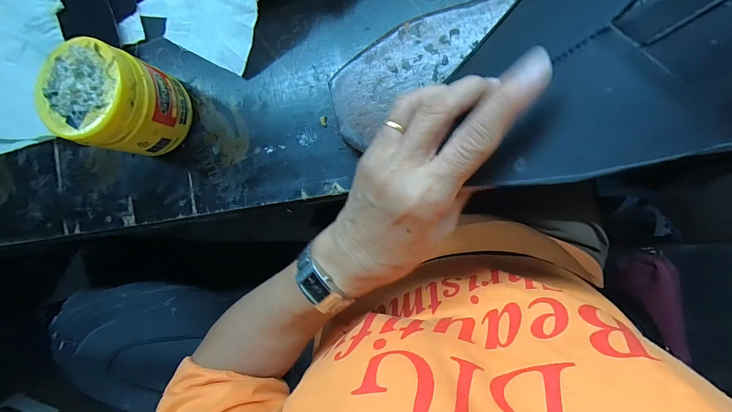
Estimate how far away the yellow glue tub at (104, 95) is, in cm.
31.1
